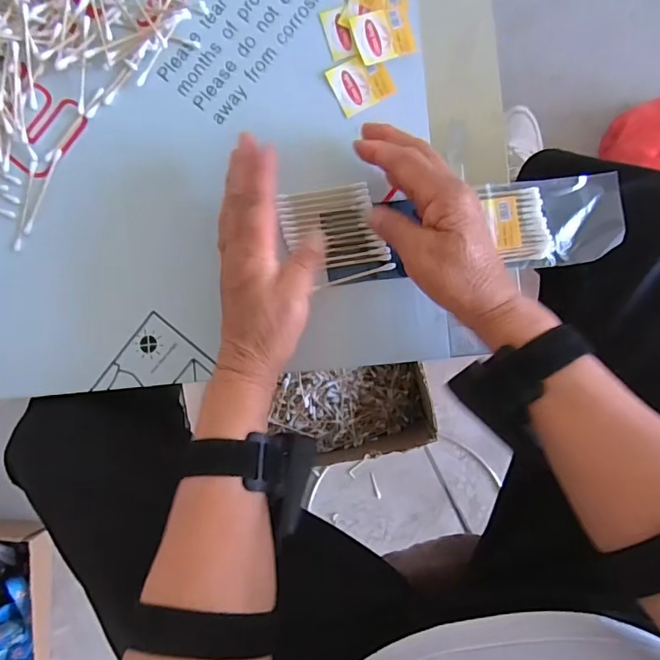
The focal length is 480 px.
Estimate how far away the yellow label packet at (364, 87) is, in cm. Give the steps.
Edges: (334, 96), (386, 69)
True span ≈ 4.6 cm
Span in the image = sqrt((386 - 334)^2 + (96 - 69)^2) = 59 px
Depth = focal length * true span / span in the image = 480 * 4.6 / 59 = 37.4 cm
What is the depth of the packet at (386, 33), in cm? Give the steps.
Edges: (351, 33), (413, 33)
True span ≈ 4.9 cm
Span in the image = 413 - 351 = 62 px
Depth = focal length * true span / span in the image = 480 * 4.9 / 62 = 37.9 cm
